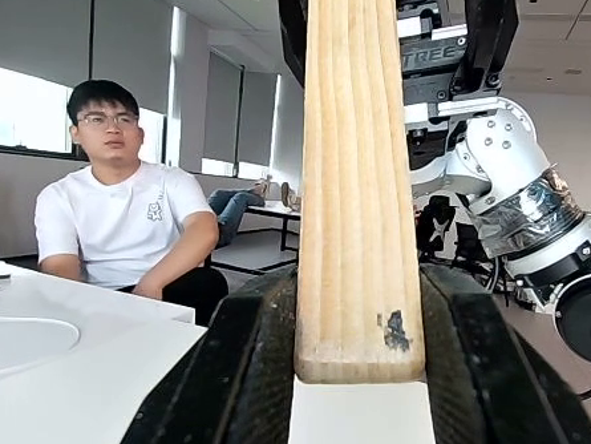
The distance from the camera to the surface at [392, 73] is 11.9cm.
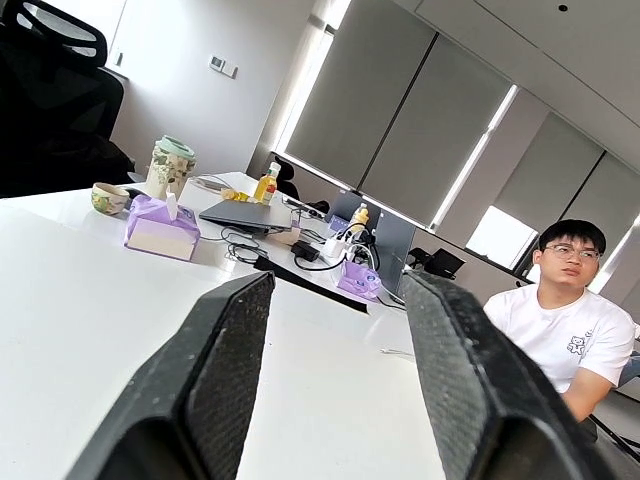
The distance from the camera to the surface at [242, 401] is 7.3cm.
